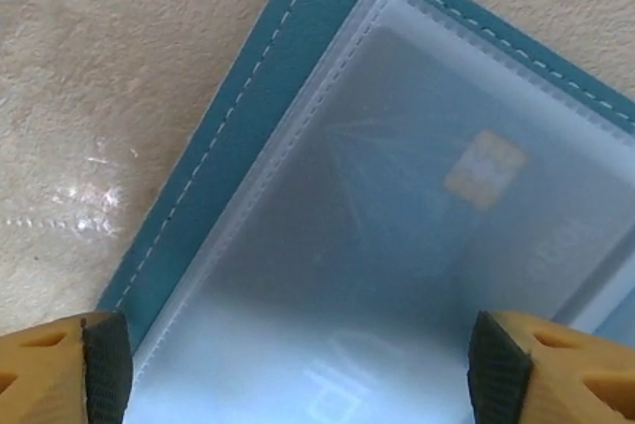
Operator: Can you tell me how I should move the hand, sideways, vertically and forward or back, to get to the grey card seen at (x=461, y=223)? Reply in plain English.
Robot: Go 26 millimeters right, 17 millimeters up and 8 millimeters forward.
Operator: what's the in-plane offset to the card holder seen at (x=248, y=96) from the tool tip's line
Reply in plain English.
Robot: Move 9 millimeters left and 35 millimeters up.
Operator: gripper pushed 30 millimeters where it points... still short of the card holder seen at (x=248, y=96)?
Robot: No.
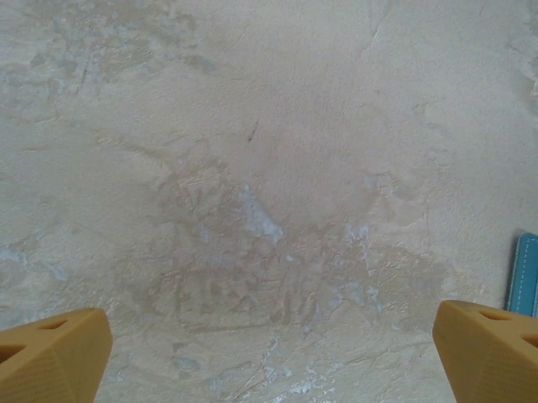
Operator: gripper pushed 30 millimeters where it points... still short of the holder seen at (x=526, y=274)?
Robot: Yes.
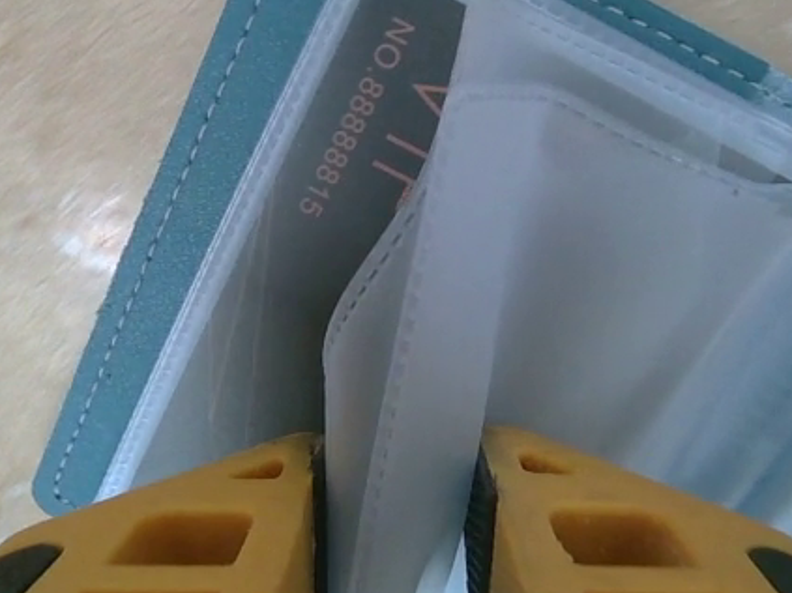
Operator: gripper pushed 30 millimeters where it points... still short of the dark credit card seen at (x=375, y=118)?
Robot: No.
